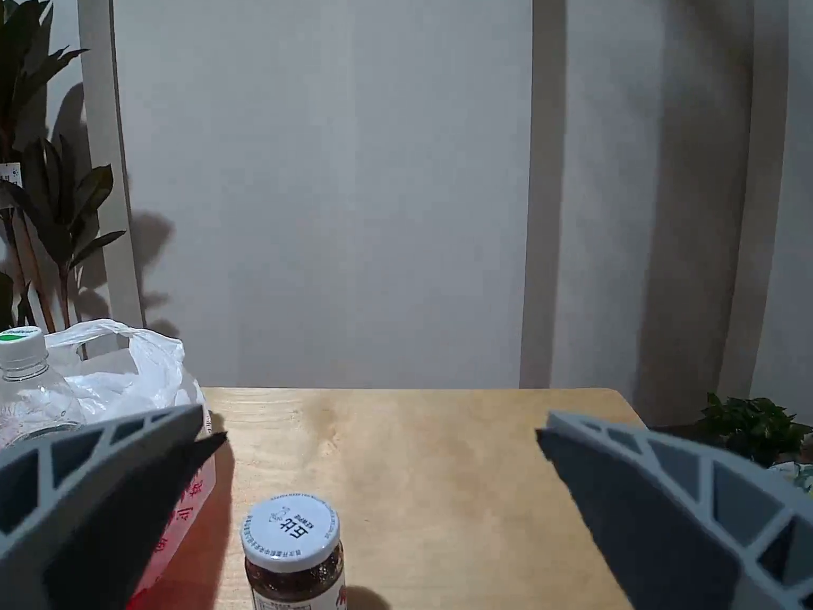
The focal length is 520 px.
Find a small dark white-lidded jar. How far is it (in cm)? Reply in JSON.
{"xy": [293, 546], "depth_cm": 26.8}
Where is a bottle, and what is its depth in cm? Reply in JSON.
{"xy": [38, 403], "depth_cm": 31.6}
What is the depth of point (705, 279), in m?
1.693
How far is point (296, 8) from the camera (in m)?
1.548
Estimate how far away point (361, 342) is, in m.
1.604
